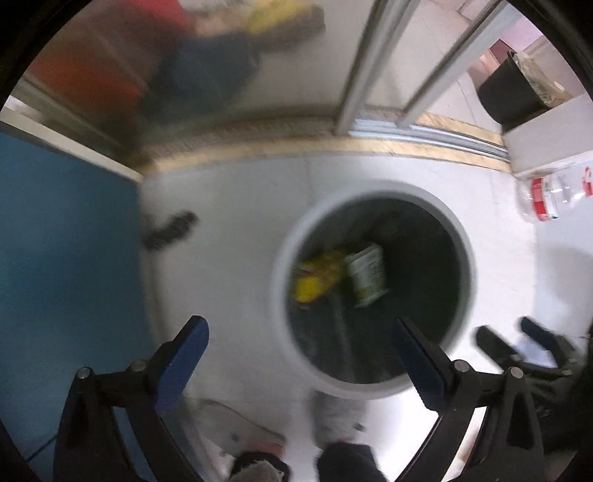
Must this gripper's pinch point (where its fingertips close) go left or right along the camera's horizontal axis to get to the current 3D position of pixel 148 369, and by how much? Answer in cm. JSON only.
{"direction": "left", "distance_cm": 5.9}

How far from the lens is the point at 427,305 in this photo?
30.3 centimetres

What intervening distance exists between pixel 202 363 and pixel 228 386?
3.68 inches

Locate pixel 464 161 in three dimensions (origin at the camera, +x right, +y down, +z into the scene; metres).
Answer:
(0.538, -0.294, 0.548)

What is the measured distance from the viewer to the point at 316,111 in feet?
1.388

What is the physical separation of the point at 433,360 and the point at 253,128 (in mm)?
558

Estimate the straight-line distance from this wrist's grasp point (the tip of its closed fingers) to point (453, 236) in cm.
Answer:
23.5

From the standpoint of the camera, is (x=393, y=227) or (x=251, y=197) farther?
(x=251, y=197)

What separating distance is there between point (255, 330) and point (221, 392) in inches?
8.78

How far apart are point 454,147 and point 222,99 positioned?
683 millimetres

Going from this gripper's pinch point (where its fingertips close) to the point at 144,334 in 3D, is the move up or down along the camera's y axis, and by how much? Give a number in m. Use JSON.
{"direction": "down", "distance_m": 0.129}

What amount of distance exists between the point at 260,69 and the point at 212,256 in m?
0.421

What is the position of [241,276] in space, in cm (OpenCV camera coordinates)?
(-13.6, 5.9, 52.4)

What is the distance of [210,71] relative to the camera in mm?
262

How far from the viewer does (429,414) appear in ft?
1.764

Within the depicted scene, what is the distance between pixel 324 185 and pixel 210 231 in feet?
0.986

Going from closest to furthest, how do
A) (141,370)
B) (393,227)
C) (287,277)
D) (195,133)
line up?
1. (141,370)
2. (287,277)
3. (393,227)
4. (195,133)

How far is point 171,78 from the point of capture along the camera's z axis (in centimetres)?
25.3

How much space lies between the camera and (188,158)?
52.2cm

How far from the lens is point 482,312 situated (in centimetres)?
54.3

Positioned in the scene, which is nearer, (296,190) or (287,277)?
(287,277)

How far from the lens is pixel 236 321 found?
0.520 metres

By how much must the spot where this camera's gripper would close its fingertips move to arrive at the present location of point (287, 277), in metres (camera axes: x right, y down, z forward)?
(-0.014, -0.003, 0.154)

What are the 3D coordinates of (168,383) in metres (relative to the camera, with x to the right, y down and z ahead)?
(-0.052, 0.053, 0.068)

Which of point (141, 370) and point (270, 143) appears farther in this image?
point (270, 143)

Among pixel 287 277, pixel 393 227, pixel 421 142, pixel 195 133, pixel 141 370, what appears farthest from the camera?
pixel 421 142

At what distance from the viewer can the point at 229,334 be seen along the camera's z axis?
51.9cm
